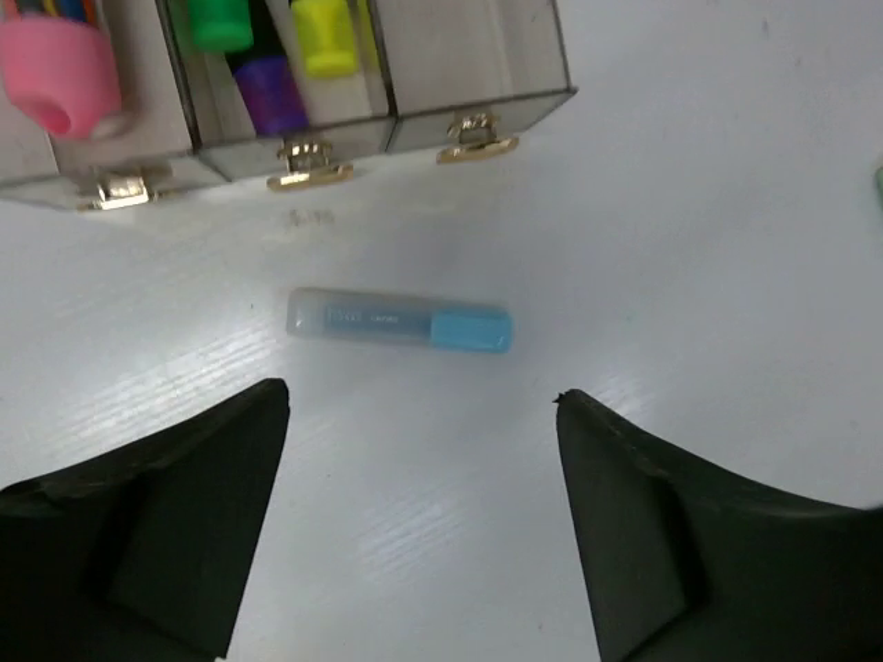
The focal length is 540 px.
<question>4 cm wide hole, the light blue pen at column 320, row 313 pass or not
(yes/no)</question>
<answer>Yes</answer>
